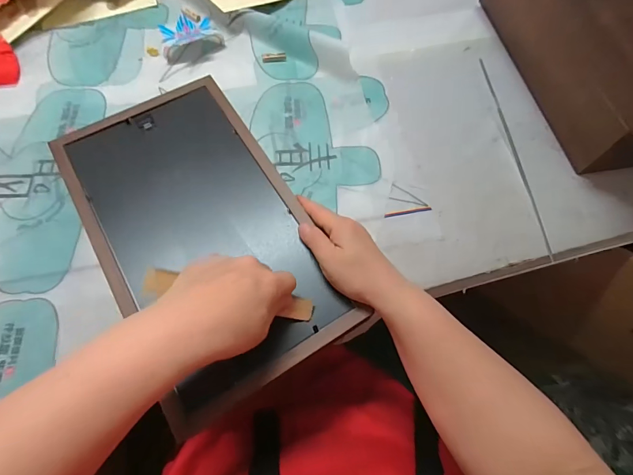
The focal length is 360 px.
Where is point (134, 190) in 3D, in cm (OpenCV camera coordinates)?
(-19.3, -5.0, 38.6)

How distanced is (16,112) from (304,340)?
493 mm

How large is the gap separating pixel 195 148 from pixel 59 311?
225 mm

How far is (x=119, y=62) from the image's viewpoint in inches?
20.69

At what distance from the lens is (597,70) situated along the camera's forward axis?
419 millimetres

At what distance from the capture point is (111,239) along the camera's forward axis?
361 millimetres

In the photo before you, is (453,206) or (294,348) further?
(453,206)

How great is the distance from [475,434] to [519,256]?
0.21m

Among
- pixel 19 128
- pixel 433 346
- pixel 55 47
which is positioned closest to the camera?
pixel 433 346

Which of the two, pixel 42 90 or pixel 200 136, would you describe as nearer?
pixel 200 136

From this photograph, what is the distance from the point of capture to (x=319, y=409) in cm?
46.9

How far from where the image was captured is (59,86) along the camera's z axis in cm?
50.6

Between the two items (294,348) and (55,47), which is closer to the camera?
(294,348)

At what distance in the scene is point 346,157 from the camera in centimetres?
46.5

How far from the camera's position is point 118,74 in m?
0.52

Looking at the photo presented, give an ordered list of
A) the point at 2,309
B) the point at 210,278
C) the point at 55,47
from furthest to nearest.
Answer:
the point at 55,47 → the point at 2,309 → the point at 210,278

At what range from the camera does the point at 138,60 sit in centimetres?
53.1

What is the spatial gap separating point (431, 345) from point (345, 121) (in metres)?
0.31

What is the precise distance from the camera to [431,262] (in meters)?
0.41

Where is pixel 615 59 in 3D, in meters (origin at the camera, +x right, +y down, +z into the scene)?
(0.325, -0.194, 0.393)

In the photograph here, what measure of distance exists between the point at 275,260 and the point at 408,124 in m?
0.27

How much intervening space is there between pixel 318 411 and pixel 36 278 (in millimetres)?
361

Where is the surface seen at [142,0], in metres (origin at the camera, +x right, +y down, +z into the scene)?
(-0.279, -0.378, 0.583)
